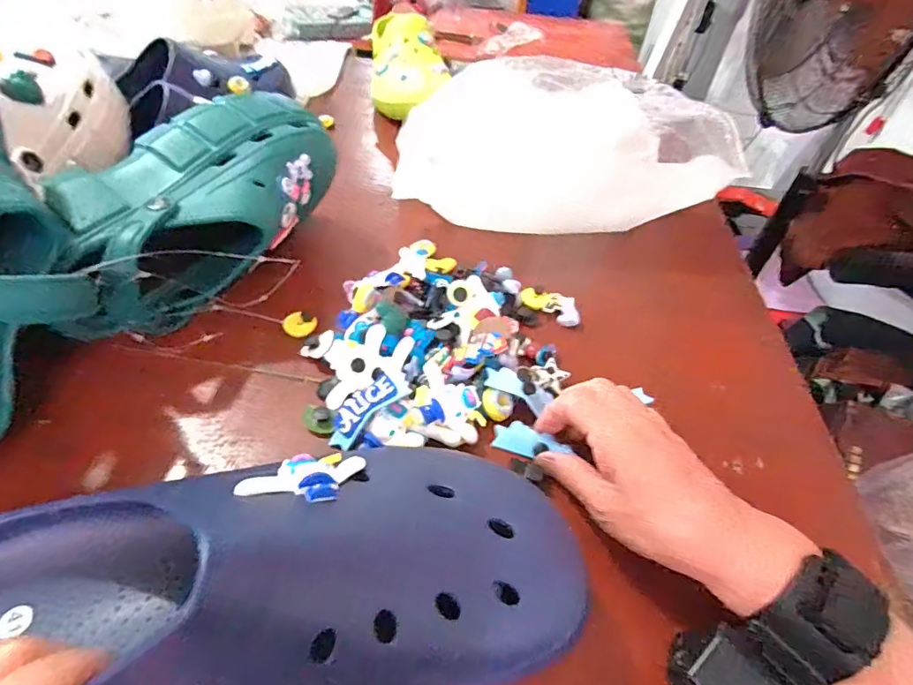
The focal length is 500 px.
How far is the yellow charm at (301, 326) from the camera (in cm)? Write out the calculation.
Opposite edges: (281, 325), (317, 325)
True span ≈ 2.9 cm
Span in pixels = 317 − 281 = 36 px
Depth = focal length × true span ÷ span in pixels = 500 × 2.9 ÷ 36 = 40.3 cm
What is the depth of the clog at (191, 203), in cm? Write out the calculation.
Opposite edges: (71, 271), (333, 140)
True span ≈ 22.9 cm
Span in pixels = √((333 − 71)² + (271 − 140)²) = 293 px
Depth = focal length × true span ÷ span in pixels = 500 × 22.9 ÷ 293 = 39.1 cm
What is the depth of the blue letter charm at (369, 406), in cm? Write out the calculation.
Opposite edges: (329, 445), (399, 379)
True span ≈ 6.2 cm
Span in pixels = √((399 − 329)² + (445 − 379)²) = 96 px
Depth = focal length × true span ÷ span in pixels = 500 × 6.2 ÷ 96 = 32.3 cm
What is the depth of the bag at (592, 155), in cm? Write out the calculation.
Opposite edges: (394, 142), (741, 139)
True span ≈ 35.4 cm
Span in pixels = √((741 − 394)² + (142 − 139)²) = 347 px
Depth = focal length × true span ÷ span in pixels = 500 × 35.4 ÷ 347 = 51.0 cm
